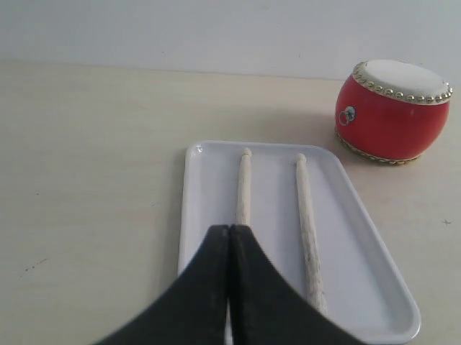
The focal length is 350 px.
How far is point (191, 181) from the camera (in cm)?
40.3
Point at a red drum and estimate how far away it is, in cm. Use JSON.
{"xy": [392, 109], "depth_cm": 42.7}
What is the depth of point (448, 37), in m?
0.676
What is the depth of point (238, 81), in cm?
64.9
